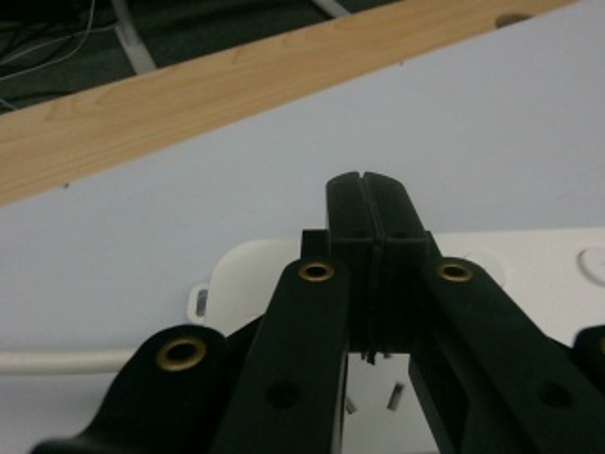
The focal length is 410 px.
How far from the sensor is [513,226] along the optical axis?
0.604ft

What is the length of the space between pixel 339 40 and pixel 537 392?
1.028 ft

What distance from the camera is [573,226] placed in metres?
0.184

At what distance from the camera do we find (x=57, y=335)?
15.9cm

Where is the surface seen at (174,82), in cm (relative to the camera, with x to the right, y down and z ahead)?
(-8.6, -9.8, 28.5)

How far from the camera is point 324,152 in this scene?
0.215 m

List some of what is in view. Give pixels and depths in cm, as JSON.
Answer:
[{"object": "power strip", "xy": [537, 275], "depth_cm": 13.3}]

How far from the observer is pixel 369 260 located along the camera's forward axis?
84 millimetres

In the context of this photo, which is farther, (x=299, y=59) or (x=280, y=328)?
(x=299, y=59)

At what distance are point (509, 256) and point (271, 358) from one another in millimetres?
111

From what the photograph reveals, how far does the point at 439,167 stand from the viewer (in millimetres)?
207

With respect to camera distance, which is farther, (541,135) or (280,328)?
(541,135)

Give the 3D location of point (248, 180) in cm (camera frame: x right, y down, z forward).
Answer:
(-2.6, -2.3, 20.4)

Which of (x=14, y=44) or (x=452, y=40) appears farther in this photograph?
(x=14, y=44)

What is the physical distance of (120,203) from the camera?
197mm

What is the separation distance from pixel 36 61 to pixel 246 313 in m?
1.715

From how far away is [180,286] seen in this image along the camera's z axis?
17.0cm

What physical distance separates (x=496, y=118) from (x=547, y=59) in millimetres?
82
